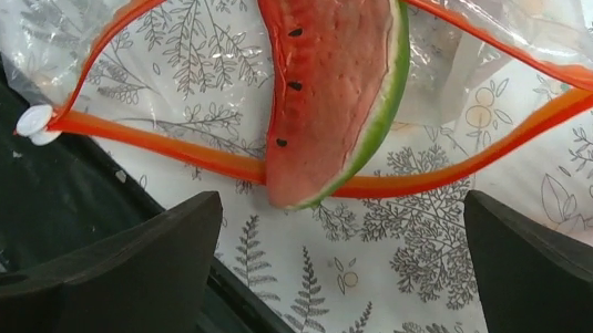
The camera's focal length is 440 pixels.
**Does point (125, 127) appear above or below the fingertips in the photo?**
Above

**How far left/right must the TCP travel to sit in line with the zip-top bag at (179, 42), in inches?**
3.0 inches to the left

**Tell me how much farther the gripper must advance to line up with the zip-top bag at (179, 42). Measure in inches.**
3.4 inches

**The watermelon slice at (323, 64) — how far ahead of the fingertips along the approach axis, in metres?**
0.063 metres

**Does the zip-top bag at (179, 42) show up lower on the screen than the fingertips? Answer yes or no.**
No

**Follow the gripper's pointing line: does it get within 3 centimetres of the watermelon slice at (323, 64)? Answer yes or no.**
Yes

